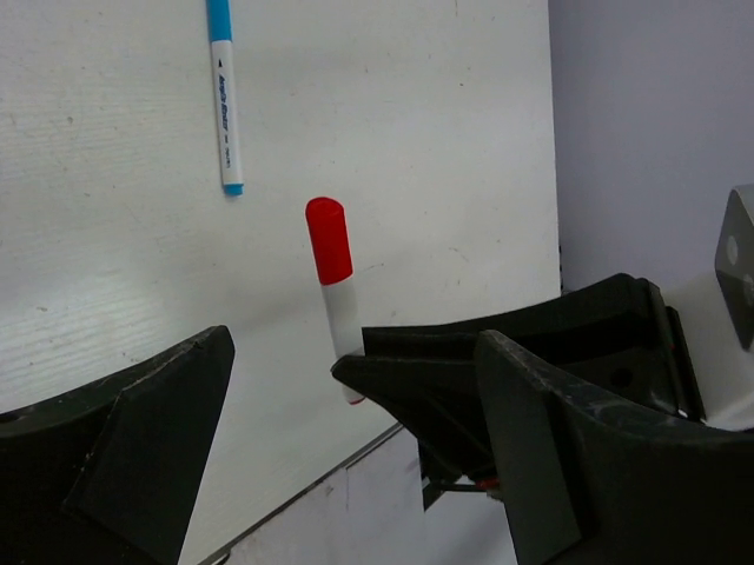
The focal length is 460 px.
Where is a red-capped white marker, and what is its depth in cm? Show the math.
Location: (325, 214)
Edge pixels: (320, 279), (352, 273)
Span in pixels = √((352 − 320)² + (279 − 273)²) = 33 px
Actual span ≈ 1.1 cm
Distance from the camera = focal length × actual span / span in pixels = 460 × 1.1 / 33 = 15.3 cm
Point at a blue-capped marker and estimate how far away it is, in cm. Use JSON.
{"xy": [220, 34], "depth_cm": 27.8}
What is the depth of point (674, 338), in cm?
16.8
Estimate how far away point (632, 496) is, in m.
0.061
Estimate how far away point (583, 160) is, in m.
0.631
